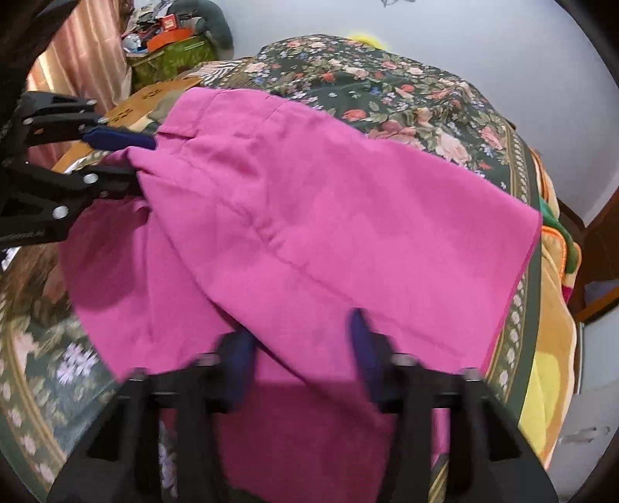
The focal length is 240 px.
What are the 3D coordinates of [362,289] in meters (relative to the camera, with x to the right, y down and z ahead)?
(0.031, 0.017, 0.122)

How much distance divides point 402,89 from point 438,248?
428 mm

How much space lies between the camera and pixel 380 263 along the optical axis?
128mm

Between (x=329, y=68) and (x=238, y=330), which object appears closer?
(x=238, y=330)

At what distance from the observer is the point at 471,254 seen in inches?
5.08

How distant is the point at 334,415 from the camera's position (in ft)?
0.310

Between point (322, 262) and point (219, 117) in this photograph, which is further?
point (219, 117)

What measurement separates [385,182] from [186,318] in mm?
142

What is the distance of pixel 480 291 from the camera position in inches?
4.74

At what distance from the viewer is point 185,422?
0.157ft

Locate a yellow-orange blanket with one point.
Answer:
(549,368)

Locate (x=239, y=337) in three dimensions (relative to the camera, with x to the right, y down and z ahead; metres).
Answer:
(-0.027, 0.035, 0.097)

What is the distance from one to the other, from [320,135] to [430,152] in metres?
0.151

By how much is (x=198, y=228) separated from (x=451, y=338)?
6.05 inches

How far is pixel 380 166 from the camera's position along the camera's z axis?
0.481 ft

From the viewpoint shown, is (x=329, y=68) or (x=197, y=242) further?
(x=329, y=68)

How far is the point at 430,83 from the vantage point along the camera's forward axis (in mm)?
355

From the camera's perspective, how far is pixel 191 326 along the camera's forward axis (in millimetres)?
107
